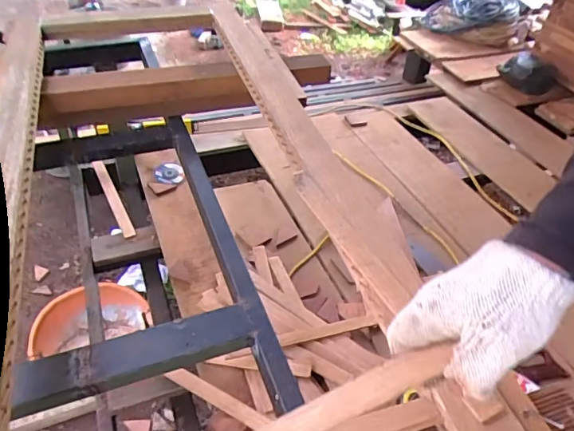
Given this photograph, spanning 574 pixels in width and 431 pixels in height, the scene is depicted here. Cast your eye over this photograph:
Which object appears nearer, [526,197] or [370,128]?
[526,197]

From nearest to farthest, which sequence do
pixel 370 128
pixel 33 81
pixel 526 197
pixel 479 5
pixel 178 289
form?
pixel 33 81
pixel 178 289
pixel 526 197
pixel 370 128
pixel 479 5

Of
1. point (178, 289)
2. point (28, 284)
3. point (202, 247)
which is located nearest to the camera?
point (178, 289)

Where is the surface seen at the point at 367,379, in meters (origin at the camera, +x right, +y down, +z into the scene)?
(0.058, 0.119, 0.344)

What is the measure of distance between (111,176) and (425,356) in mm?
1323

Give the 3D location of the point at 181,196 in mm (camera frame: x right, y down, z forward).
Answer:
(-305, -54, 1371)

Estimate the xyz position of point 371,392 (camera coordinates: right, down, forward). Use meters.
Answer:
(0.060, 0.124, 0.333)

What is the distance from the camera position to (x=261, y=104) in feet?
2.88

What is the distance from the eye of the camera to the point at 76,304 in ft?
5.87

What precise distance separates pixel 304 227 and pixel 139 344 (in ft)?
2.48

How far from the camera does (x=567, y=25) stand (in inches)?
69.34

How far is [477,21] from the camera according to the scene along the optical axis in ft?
7.53

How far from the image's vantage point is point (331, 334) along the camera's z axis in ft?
3.35

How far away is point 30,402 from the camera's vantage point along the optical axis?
21.46 inches

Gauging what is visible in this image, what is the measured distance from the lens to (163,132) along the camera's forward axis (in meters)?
0.96

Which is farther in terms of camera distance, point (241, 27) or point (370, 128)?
point (370, 128)

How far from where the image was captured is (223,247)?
2.448 feet

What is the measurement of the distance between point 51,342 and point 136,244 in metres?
0.76

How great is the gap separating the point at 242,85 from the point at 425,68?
1662mm

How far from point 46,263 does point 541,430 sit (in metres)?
2.05

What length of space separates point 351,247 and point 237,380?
1.763 feet

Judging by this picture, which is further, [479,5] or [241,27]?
[479,5]

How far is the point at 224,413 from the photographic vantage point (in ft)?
3.03
